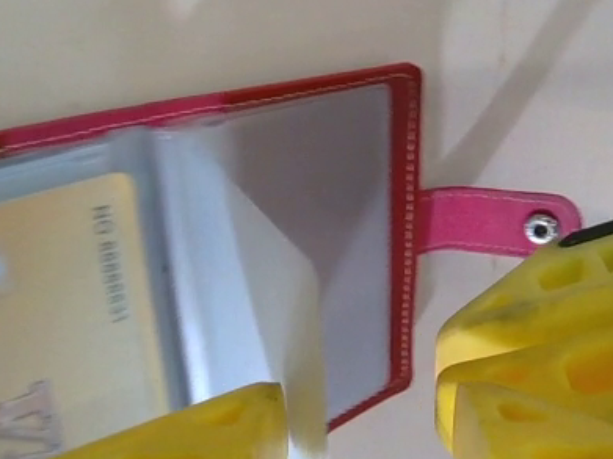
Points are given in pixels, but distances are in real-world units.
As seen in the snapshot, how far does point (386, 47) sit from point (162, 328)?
0.088 meters

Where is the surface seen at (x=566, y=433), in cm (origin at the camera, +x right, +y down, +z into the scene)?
(3.1, 2.4, 7.2)

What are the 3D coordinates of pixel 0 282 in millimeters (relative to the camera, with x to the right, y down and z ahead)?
(-50, 8, 105)

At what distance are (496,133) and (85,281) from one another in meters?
0.139

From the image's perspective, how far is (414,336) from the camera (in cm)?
20.7

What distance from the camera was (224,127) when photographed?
0.129m

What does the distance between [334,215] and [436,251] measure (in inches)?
2.26

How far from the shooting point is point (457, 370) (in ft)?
0.348

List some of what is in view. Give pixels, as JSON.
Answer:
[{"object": "clear sleeve", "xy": [304, 436]}]

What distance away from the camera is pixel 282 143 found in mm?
140

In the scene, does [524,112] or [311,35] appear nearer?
[311,35]

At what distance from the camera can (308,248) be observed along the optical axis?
0.504 ft

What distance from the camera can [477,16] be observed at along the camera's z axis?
0.174 meters

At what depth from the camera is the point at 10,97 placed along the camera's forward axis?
0.351 feet

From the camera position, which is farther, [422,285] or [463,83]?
[422,285]

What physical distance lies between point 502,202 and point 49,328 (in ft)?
0.415

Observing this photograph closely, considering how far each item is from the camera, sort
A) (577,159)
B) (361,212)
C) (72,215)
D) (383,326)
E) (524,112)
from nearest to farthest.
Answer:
1. (72,215)
2. (361,212)
3. (383,326)
4. (524,112)
5. (577,159)

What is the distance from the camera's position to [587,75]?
0.737ft
